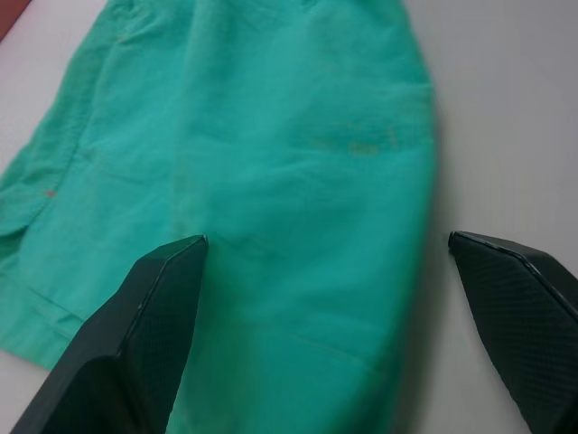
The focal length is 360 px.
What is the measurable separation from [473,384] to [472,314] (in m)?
0.017

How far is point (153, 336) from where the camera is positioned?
0.065 meters

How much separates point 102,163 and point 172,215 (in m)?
0.064

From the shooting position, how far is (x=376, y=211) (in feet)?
0.303

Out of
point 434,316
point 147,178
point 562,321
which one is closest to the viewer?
point 562,321

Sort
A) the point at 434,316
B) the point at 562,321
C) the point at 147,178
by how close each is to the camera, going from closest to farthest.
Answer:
1. the point at 562,321
2. the point at 434,316
3. the point at 147,178

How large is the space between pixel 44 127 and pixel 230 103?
0.121m

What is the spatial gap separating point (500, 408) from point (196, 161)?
0.107 meters

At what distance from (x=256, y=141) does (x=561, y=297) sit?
0.086 metres

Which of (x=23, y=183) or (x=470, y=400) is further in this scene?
(x=23, y=183)

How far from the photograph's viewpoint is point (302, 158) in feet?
0.337

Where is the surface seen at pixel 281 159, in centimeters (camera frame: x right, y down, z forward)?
(-0.2, -1.6, 10.5)

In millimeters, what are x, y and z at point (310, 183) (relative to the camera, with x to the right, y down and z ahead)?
(6, -9, 98)

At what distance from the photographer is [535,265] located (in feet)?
0.224

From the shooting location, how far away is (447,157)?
105 millimetres

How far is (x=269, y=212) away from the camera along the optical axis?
9.8cm

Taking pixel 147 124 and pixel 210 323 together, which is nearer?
pixel 210 323

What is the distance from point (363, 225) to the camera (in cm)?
9.2

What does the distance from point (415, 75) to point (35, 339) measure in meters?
0.167

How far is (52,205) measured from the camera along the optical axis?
0.532ft

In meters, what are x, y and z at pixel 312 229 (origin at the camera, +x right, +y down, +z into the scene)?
(0.006, 0.004, 0.095)

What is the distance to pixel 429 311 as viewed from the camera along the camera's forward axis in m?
0.087

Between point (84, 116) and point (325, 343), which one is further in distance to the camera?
point (84, 116)
